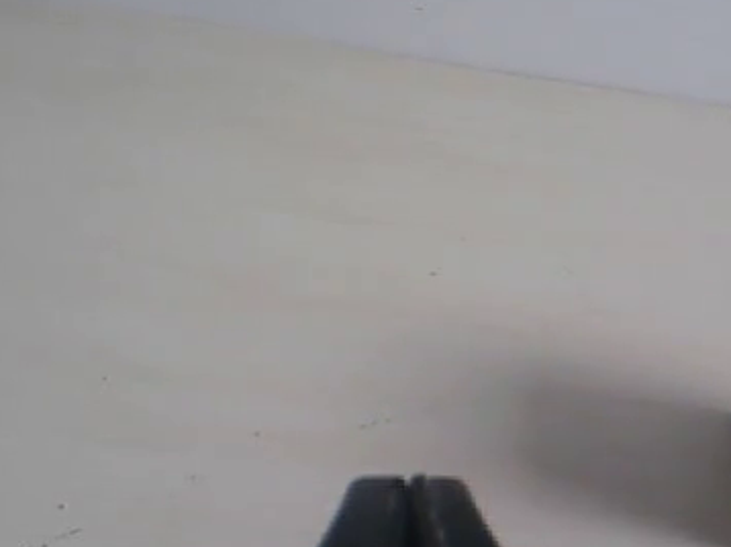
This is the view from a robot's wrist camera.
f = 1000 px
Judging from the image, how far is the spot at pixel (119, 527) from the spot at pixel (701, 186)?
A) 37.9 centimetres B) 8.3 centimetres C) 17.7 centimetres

A) 37.9 centimetres

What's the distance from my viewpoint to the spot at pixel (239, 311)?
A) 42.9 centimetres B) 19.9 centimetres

A) 42.9 centimetres

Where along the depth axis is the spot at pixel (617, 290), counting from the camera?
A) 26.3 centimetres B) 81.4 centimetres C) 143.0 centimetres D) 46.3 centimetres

D) 46.3 centimetres

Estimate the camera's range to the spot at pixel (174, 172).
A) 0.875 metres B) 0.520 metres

B) 0.520 metres

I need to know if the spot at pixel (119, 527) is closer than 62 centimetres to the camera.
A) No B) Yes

B) Yes

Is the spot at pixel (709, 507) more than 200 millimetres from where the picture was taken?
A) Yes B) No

A) Yes

